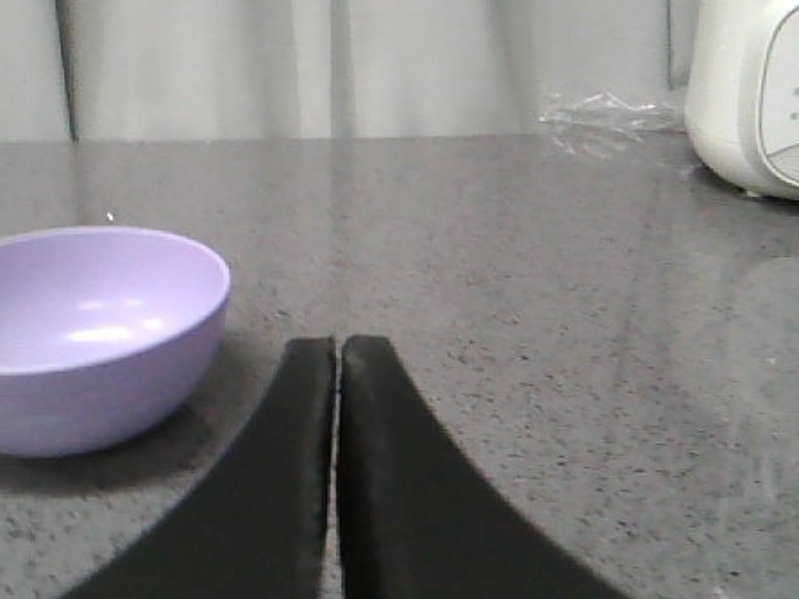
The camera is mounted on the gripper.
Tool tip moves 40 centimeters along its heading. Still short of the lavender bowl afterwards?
nope
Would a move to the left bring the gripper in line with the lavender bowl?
yep
